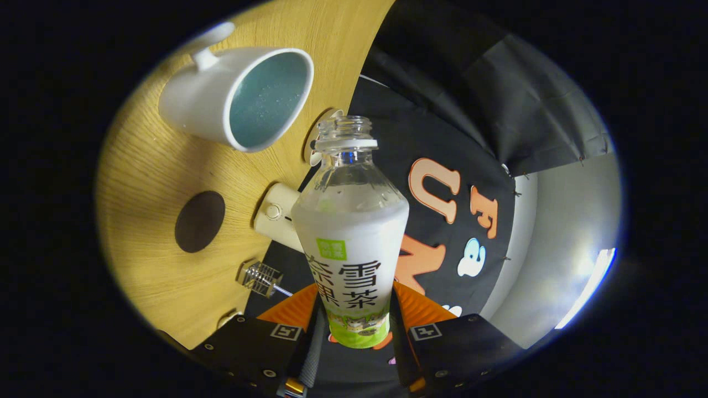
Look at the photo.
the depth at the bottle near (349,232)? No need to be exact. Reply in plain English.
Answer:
From where the picture was taken, the bottle near (349,232) is about 68 mm away.
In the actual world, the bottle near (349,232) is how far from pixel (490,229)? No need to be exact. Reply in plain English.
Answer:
The direct distance between the bottle near (349,232) and pixel (490,229) works out to 1130 mm.
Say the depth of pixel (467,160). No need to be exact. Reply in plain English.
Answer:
The range from the camera to pixel (467,160) is 873 mm.
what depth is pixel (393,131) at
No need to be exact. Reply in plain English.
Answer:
The distance from the camera to pixel (393,131) is 754 mm.
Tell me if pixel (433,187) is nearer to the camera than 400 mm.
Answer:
No
